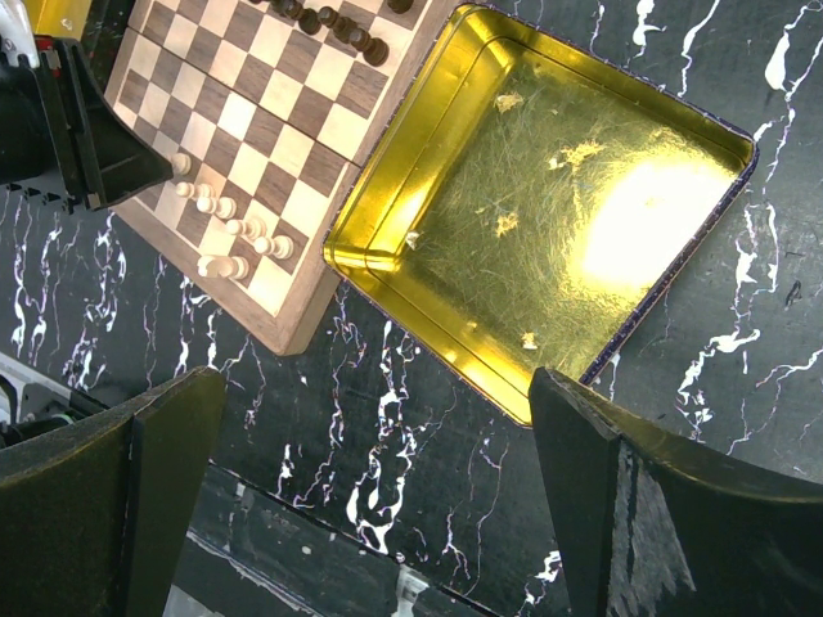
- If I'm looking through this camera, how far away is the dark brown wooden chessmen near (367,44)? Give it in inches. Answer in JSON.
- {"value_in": 13.8}
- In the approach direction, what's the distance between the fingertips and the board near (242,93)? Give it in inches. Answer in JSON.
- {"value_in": 12.0}
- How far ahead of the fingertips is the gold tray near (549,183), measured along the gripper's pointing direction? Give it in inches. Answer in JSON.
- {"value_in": 7.2}
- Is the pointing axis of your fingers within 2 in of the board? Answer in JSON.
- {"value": false}
